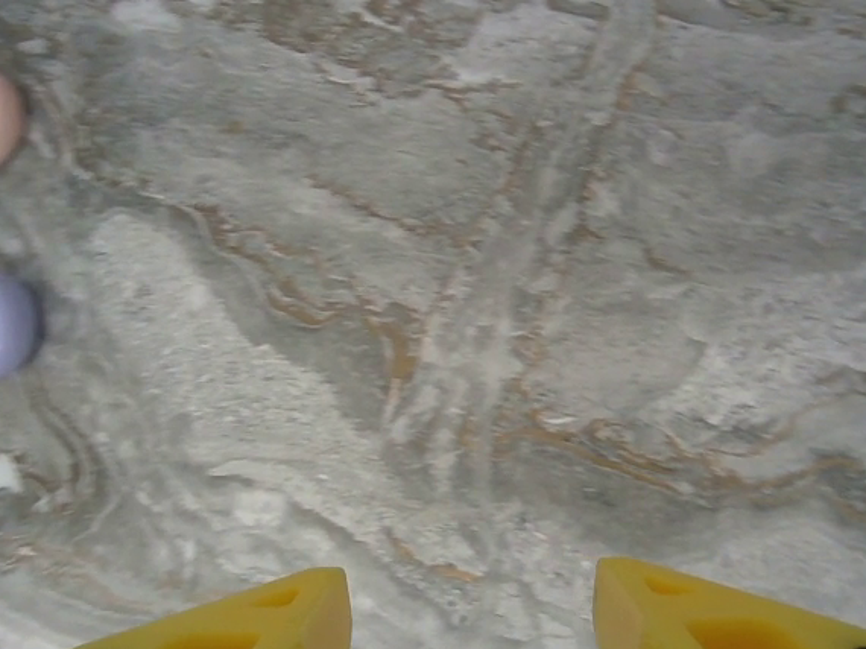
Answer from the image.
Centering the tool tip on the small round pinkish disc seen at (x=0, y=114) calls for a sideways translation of 0.212 m left.
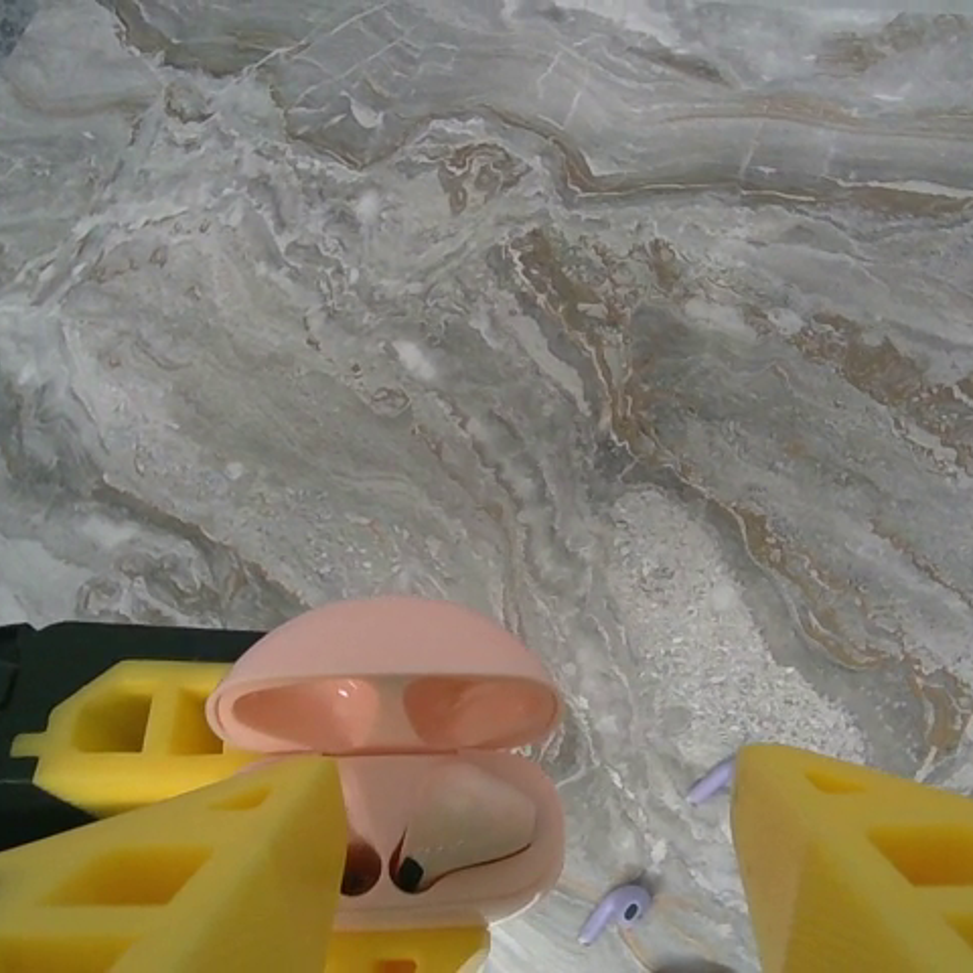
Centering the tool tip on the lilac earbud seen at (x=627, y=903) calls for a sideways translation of 0.037 m right.
